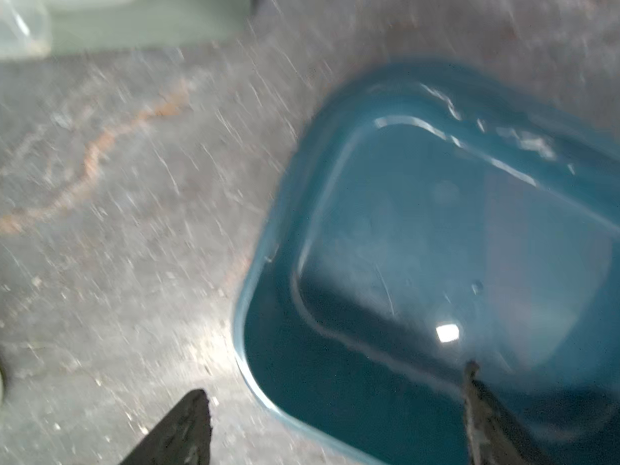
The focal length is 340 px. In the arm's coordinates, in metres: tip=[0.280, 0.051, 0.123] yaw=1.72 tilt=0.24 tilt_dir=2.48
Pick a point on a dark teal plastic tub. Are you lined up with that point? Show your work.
Dark teal plastic tub: at (471, 229)
Spot straight below the gripper: (301, 258)
Offset right in the picture ≈ 0.104 m
Offset up in the picture ≈ 0.015 m
Picture right, in the arm's axes = (cos(yaw), sin(yaw)) = (cos(1.72), sin(1.72)) = (-0.149, 0.989)
Picture up, in the arm's axes = (-sin(yaw), cos(yaw)) = (-0.989, -0.149)
Move = offset right × picture right + offset up × picture up = 0.104 × (-0.149, 0.989) + 0.015 × (-0.989, -0.149) = (-0.030, 0.101) m
Target = tip + move = (0.280, 0.051) + (-0.030, 0.101) = (0.250, 0.152) m
Length of the move = √((-0.030)² + 0.101²) = 0.105 m
Lined up (within 0.02 m)? 0.105 ≥ 0.02, so no
